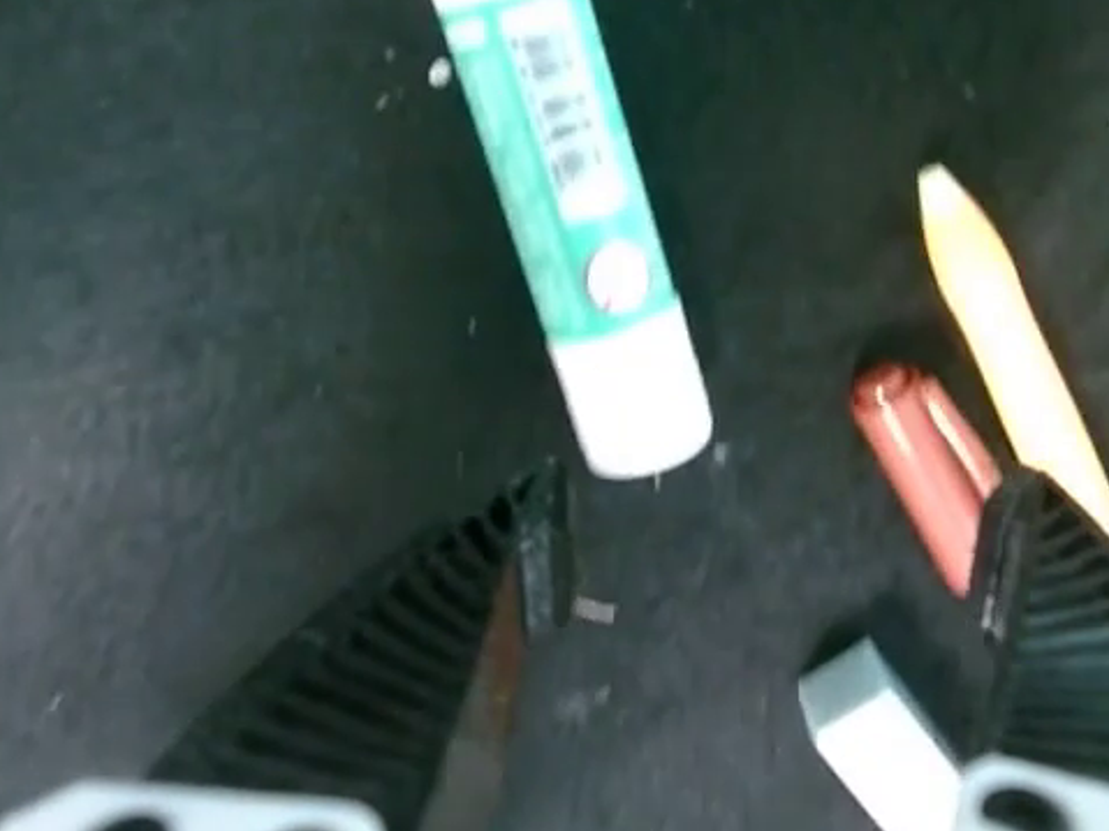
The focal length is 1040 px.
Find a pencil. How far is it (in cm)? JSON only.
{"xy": [1017, 341], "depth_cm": 16.4}
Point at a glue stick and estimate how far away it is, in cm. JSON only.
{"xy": [559, 170], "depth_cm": 14.6}
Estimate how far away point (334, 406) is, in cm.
16.9
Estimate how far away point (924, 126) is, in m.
0.162
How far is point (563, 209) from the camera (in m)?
0.148
